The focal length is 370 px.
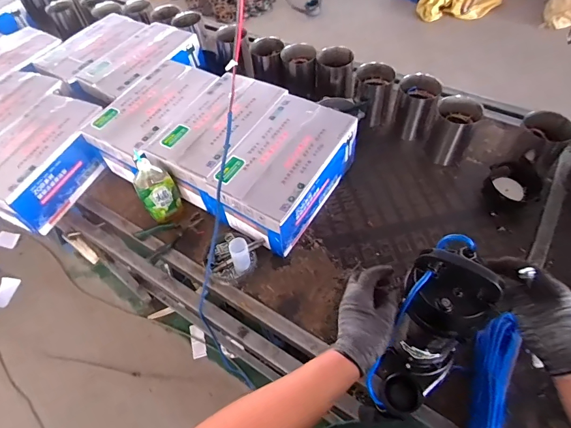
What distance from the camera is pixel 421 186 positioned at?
1106 mm

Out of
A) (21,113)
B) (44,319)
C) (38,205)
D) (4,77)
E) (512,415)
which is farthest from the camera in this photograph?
(44,319)

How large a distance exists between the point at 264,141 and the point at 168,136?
0.920ft

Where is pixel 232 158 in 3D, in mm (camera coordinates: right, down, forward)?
(-141, -148, 971)

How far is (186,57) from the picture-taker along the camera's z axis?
1.35 m

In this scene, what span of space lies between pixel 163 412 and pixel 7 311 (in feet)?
3.29

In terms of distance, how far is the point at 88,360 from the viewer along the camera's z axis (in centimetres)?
165.2

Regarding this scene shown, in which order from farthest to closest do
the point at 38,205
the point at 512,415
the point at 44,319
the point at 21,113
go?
the point at 44,319 → the point at 21,113 → the point at 38,205 → the point at 512,415

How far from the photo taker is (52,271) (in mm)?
1929

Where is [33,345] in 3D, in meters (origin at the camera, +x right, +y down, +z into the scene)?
(-1.224, 0.638, 1.734)

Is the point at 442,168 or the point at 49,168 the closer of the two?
the point at 49,168

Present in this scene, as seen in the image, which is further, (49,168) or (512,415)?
(49,168)

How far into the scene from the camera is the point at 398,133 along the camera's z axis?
123.7cm

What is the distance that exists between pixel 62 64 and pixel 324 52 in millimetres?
935

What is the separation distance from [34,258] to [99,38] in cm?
127.2

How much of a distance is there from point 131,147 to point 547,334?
1002 mm

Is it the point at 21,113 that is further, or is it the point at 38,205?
the point at 21,113

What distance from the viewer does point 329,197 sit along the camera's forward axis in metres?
1.11

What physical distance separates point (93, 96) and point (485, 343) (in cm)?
130.2

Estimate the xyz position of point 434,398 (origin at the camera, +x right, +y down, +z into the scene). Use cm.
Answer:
(31.4, 39.2, 80.1)

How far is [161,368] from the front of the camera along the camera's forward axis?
5.275 ft

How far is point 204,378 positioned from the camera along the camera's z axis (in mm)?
1581

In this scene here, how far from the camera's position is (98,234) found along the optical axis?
1.04 m
